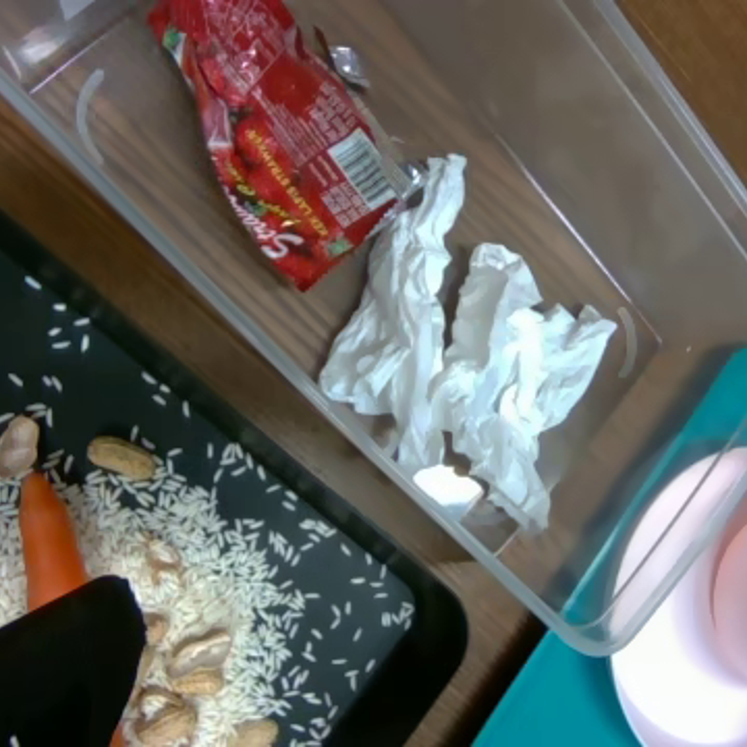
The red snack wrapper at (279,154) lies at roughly 28 cm from the camera.
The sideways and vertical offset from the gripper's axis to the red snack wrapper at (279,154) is 8 cm to the left and 3 cm up.
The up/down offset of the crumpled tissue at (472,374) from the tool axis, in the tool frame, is 6 cm down.
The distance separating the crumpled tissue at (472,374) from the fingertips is 22 cm.
